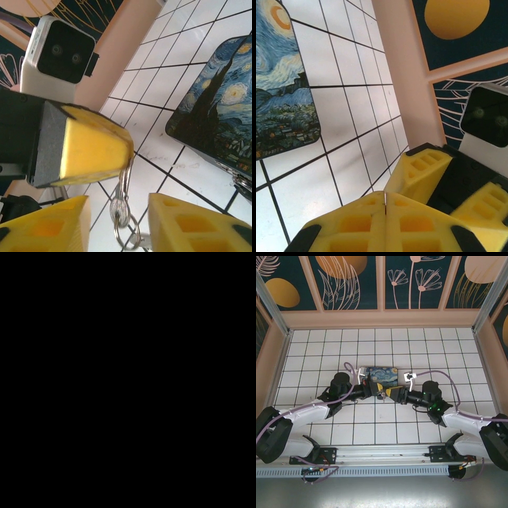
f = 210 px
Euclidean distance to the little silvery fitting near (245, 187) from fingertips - 13.4 centimeters
